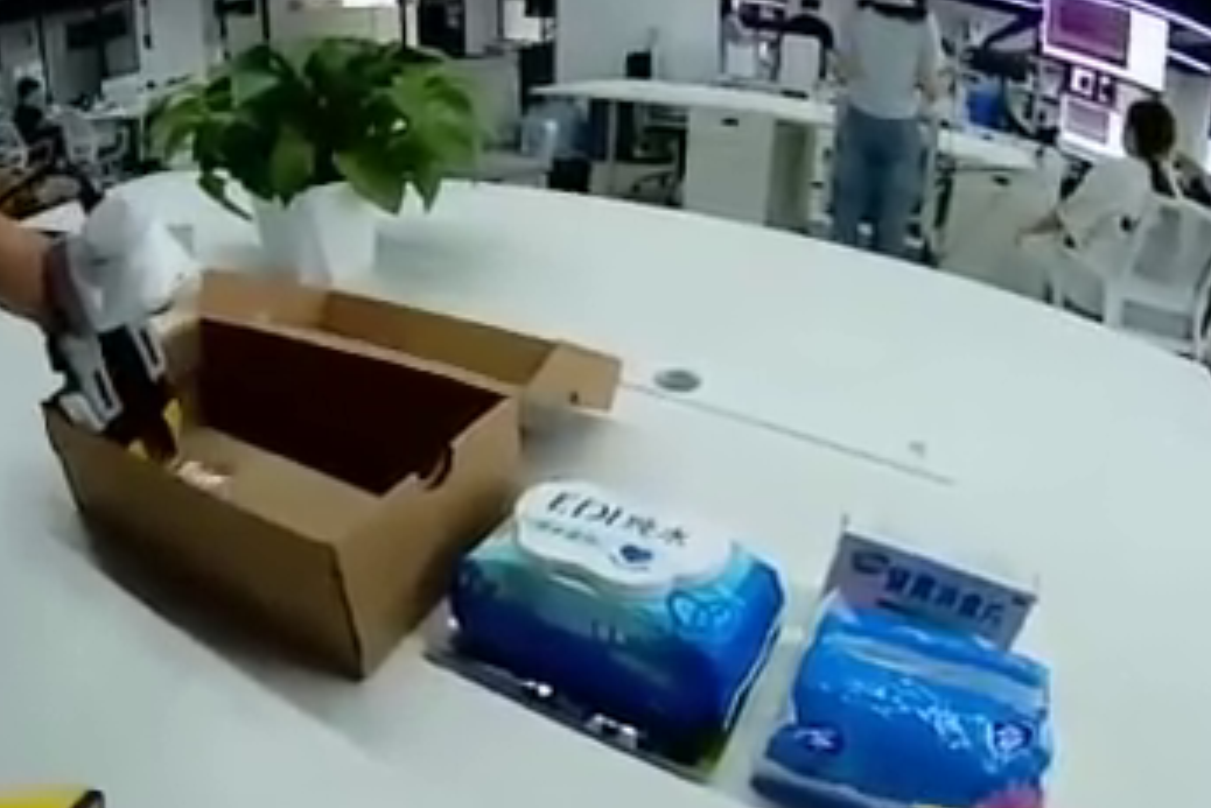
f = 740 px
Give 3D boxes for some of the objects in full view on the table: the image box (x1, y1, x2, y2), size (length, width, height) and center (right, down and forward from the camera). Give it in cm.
blue tissue pack: [448, 483, 784, 759]; [14.6, 7.9, 6.9]; [0.6, 10.0, 34.3] cm

